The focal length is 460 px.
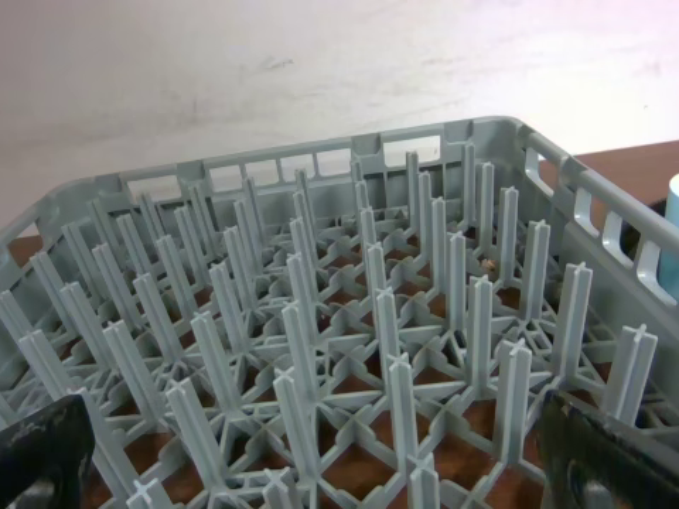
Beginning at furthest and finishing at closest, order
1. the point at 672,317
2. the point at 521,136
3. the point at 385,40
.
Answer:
the point at 385,40 → the point at 521,136 → the point at 672,317

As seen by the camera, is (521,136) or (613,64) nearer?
(521,136)

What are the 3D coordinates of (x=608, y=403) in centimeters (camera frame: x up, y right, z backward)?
(-7.8, 14.0, -24.3)

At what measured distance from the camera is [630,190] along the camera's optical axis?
51.3cm

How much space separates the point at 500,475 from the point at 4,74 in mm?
660

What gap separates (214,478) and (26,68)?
54.3 centimetres

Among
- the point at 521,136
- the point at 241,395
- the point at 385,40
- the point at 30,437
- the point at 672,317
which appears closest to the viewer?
the point at 30,437

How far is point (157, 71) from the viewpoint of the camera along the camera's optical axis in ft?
1.76

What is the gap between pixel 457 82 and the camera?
56.2 cm

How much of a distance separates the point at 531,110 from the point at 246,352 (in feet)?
1.53

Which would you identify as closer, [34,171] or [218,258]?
[218,258]

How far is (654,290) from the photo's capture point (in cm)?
27.9

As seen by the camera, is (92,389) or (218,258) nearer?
(92,389)

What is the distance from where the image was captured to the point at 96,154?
0.58m

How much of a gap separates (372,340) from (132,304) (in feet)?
0.71

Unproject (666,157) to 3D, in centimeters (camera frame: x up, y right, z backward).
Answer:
(11.8, 39.6, -57.1)

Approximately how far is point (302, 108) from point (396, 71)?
0.12m

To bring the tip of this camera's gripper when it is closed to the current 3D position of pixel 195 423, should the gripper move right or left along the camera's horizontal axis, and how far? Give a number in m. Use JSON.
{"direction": "left", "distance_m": 0.066}

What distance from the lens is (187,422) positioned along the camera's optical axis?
0.22 meters

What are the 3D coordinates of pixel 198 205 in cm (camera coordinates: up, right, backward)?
(5.3, -15.4, -49.3)

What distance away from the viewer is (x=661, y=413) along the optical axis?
268 mm

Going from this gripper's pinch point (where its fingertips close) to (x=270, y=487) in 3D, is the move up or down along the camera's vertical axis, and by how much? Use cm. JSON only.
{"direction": "down", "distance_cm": 8.7}

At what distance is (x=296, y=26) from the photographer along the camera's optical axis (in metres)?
0.52

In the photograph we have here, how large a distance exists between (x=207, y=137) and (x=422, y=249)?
323mm

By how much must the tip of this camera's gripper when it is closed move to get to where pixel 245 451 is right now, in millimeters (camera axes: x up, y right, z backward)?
(-85, -51, -178)

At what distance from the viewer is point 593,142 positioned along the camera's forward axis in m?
0.61

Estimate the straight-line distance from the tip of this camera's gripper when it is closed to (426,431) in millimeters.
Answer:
205
